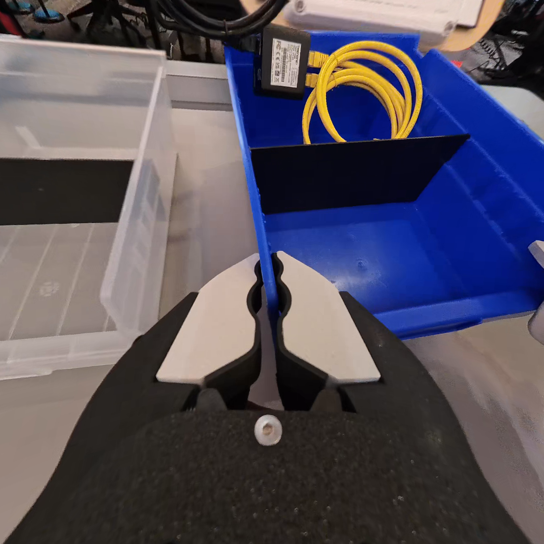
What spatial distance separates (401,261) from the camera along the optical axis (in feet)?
0.74

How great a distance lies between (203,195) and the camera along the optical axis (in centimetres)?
28.1

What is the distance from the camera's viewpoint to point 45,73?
235 millimetres

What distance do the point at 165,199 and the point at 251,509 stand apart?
25.2 cm

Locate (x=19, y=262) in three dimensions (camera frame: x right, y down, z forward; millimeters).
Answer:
(-236, -9, 213)

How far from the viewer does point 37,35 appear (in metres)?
1.93

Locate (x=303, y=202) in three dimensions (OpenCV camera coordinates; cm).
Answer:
(3.3, -7.2, 23.6)

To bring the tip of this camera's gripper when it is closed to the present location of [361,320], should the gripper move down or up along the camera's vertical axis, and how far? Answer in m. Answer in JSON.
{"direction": "down", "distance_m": 0.027}

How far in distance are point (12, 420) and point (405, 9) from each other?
1.830 ft

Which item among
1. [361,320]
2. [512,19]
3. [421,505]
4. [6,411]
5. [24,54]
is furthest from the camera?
[512,19]

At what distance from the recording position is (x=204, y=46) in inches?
64.39

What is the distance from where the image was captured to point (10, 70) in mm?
231

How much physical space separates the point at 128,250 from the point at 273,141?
236mm

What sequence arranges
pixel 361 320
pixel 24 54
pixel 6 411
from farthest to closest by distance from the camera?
pixel 24 54 > pixel 6 411 > pixel 361 320

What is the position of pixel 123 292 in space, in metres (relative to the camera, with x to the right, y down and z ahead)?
(-0.081, 0.011, 0.125)

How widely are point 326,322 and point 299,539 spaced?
53 mm

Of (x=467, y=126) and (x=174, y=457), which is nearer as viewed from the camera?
(x=174, y=457)

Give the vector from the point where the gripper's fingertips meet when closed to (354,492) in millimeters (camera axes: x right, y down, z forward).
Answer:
(16, 49, -102)

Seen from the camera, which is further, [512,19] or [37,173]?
[512,19]

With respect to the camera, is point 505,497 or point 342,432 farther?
point 505,497

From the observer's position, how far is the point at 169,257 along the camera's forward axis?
0.23m

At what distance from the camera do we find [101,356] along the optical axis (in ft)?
0.48

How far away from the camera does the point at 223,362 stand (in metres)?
0.07

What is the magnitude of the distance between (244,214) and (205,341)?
220 millimetres

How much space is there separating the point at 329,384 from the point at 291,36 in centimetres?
28.5

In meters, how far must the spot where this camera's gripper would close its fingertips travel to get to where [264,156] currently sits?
0.09

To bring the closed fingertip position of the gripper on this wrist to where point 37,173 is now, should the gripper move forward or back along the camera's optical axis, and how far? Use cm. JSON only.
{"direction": "forward", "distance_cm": 4.3}
